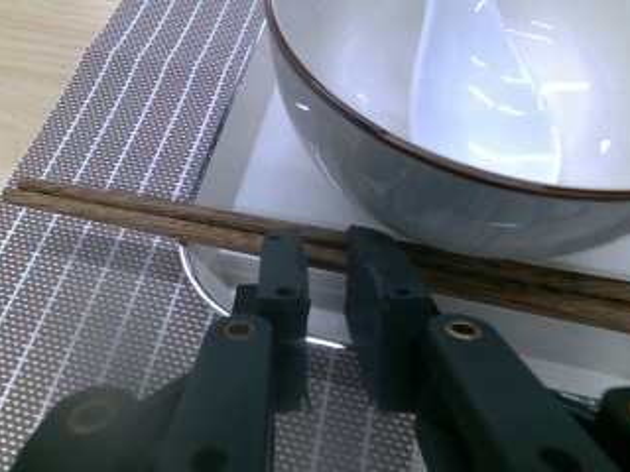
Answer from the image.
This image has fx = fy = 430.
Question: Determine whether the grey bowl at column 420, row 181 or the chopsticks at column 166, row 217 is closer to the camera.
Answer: grey bowl

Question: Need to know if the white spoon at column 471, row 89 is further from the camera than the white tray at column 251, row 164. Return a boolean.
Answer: False

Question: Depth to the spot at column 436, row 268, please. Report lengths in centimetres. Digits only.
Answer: 9.8

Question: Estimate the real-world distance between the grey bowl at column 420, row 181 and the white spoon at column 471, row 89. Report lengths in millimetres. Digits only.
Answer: 64

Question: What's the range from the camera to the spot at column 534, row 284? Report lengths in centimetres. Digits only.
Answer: 11.0

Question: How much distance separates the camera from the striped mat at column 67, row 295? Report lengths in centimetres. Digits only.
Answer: 13.0

